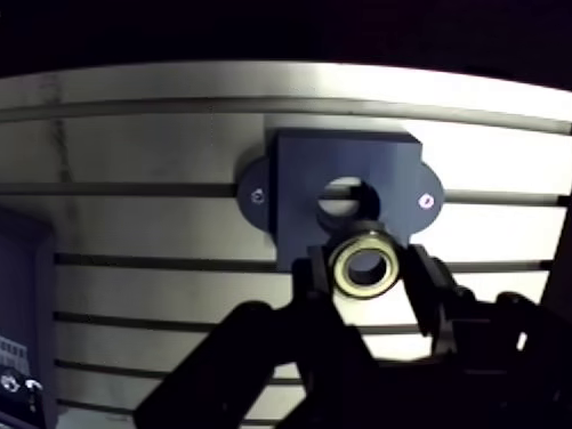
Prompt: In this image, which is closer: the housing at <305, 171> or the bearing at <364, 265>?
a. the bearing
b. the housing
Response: a. the bearing

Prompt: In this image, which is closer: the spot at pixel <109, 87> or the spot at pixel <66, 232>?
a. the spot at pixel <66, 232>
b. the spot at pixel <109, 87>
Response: b. the spot at pixel <109, 87>

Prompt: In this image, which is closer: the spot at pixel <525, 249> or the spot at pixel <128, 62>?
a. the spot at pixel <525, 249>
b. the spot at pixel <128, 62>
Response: b. the spot at pixel <128, 62>

